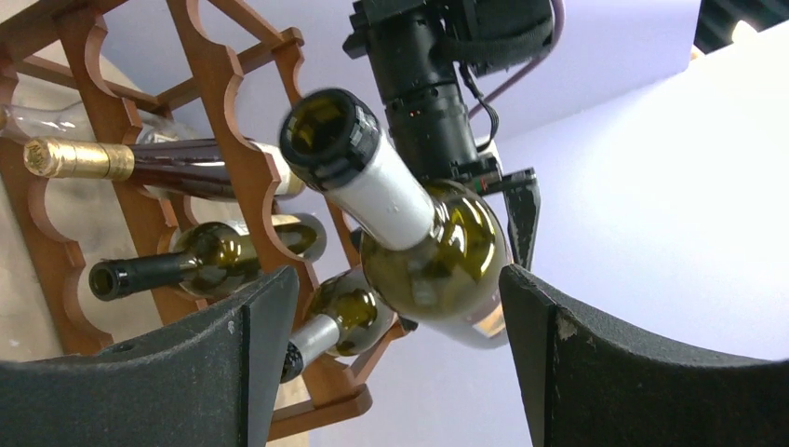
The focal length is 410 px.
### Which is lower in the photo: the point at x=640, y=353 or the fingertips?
The point at x=640, y=353

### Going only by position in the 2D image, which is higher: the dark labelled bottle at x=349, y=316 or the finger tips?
The finger tips

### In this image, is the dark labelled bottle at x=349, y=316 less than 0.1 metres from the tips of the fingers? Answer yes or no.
No

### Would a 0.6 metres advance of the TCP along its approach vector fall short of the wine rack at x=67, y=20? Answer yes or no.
No

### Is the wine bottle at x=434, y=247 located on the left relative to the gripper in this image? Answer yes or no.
No

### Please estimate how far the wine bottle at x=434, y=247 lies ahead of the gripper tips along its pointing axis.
Around 0.02 metres

